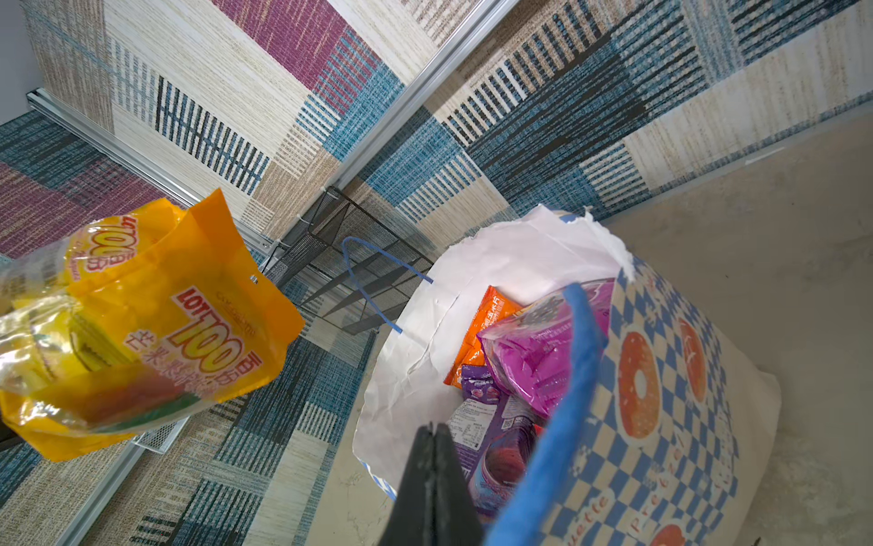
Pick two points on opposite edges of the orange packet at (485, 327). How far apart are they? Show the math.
Real span: about 11.6 cm
Edge pixels: (448, 384), (505, 297)
Span in pixels = sqrt((505 - 448)^2 + (384 - 297)^2) = 104 px
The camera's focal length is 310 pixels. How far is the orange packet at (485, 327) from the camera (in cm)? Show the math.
Depth = focal length * real span / span in pixels = 310 * 11.6 / 104 = 34.6 cm
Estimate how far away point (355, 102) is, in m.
0.538
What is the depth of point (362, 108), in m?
0.545
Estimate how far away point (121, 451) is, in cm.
60.6
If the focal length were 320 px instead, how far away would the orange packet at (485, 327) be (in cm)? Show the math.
Depth = focal length * real span / span in pixels = 320 * 11.6 / 104 = 35.7 cm
